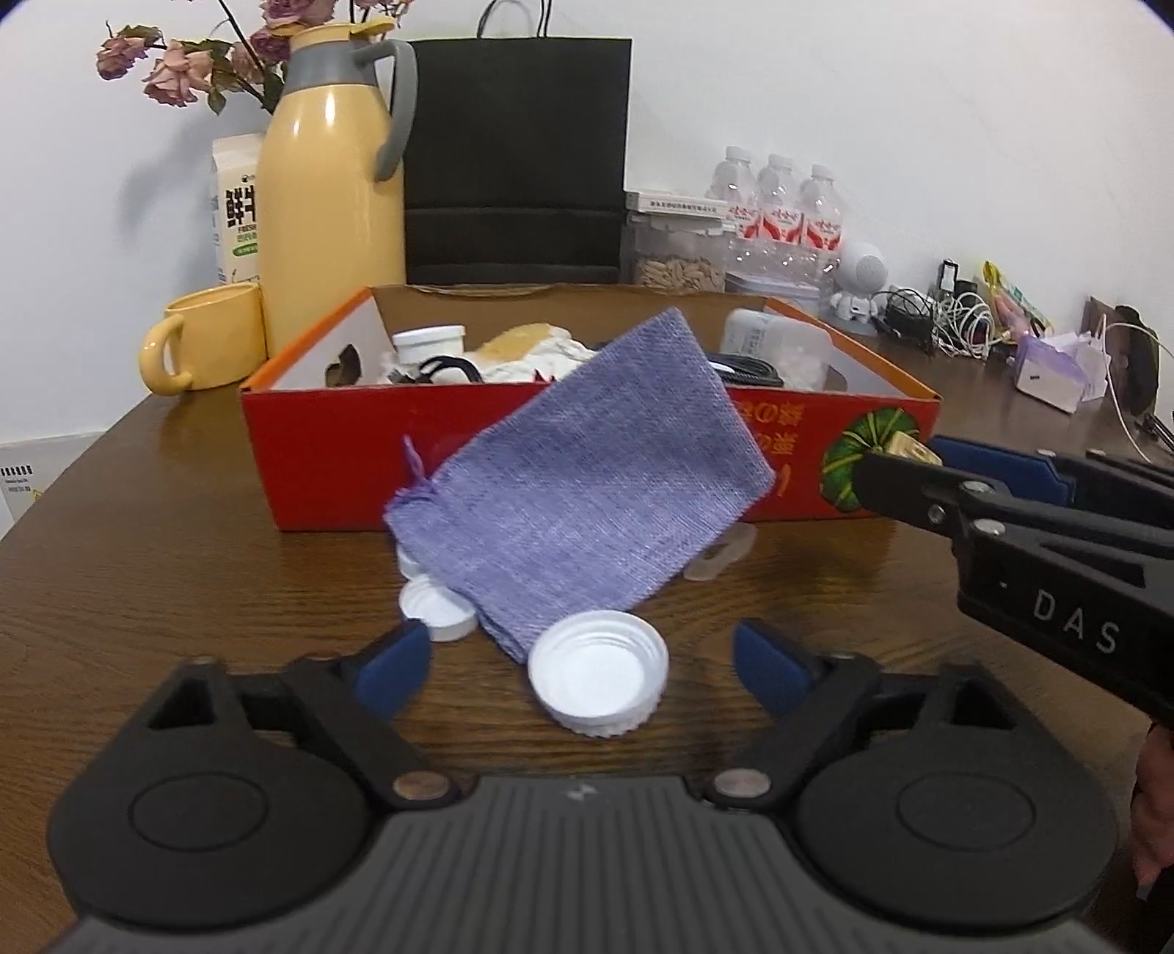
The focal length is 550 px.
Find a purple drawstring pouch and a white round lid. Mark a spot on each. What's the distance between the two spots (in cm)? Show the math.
Purple drawstring pouch: pixel (577, 505), depth ≈ 22.3 cm
White round lid: pixel (438, 332), depth ≈ 28.4 cm
Offset across the image ≈ 12.0 cm
Depth offset = 28.4 − 22.3 = 6.1 cm
Straight-line distance = √(offset across the image² + depth offset²) = √(12.0² + 6.1²) = 13.5 cm
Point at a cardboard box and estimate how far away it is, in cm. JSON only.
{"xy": [328, 448], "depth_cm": 20.7}
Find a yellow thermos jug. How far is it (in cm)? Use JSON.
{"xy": [328, 170], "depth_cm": 35.0}
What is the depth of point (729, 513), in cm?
23.3
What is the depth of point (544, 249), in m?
0.543
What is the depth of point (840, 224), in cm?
61.3
